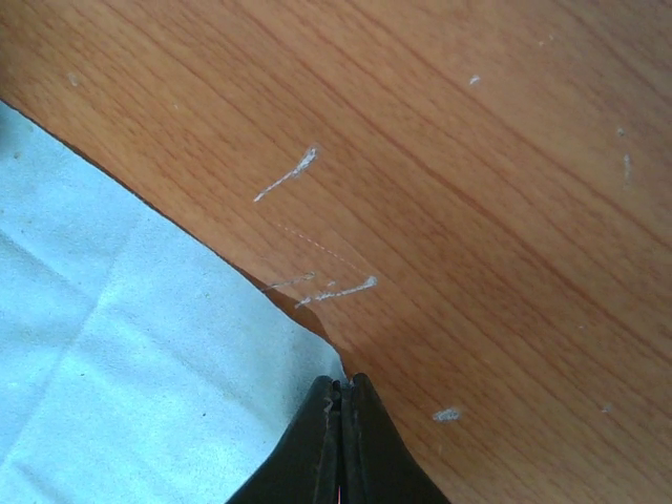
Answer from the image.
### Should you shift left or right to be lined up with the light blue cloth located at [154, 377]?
left

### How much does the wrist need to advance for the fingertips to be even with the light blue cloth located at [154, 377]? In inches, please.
0.3 in

